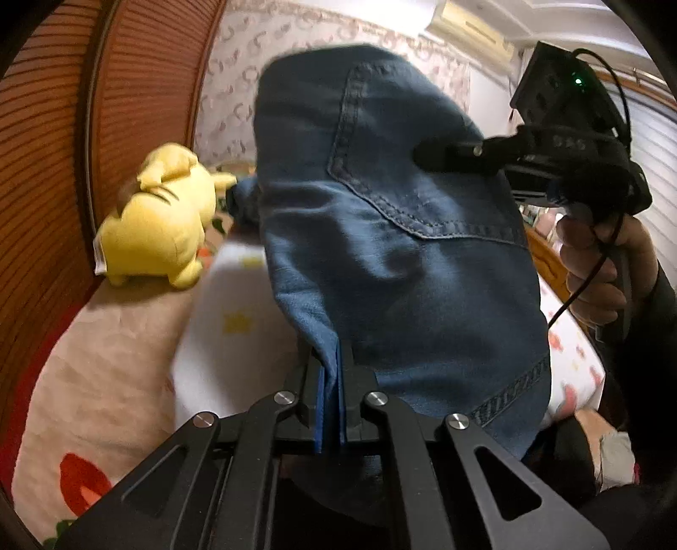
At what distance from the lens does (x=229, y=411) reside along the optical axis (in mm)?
131

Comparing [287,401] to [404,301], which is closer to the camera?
[287,401]

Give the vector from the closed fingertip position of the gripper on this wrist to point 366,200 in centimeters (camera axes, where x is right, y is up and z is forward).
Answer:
(2.0, 8.2, 0.7)

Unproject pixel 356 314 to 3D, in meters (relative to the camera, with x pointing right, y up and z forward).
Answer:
(0.012, -0.014, 0.124)

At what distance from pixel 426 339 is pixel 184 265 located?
469 mm

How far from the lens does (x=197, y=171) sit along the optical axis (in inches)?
21.33

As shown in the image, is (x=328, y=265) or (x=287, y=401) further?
(x=328, y=265)

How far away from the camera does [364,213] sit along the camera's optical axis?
0.134 m

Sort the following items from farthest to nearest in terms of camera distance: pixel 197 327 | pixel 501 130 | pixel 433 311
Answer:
1. pixel 501 130
2. pixel 197 327
3. pixel 433 311

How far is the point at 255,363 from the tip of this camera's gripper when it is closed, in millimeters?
63

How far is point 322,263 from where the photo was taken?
126mm

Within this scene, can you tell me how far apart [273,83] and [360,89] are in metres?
0.055

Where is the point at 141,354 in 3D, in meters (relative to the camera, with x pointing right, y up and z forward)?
(-0.320, -0.118, 0.345)

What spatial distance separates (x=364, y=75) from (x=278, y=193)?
0.099 metres

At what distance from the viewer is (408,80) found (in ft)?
0.426

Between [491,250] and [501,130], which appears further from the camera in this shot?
[501,130]

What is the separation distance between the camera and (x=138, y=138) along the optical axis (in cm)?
52.2

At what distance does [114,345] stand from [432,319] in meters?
0.487

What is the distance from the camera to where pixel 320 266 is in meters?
0.126

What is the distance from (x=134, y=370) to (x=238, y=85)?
201.0 cm

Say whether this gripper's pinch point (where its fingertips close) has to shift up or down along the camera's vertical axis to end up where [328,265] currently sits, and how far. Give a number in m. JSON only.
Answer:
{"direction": "up", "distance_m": 0.045}

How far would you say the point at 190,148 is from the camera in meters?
0.942

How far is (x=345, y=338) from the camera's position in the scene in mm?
121

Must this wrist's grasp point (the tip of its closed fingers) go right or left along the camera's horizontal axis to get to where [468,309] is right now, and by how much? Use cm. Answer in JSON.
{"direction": "right", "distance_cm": 7.1}

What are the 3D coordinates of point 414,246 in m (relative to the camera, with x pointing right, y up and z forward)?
(0.044, 0.020, 0.132)

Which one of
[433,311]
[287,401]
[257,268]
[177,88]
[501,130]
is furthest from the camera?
[501,130]
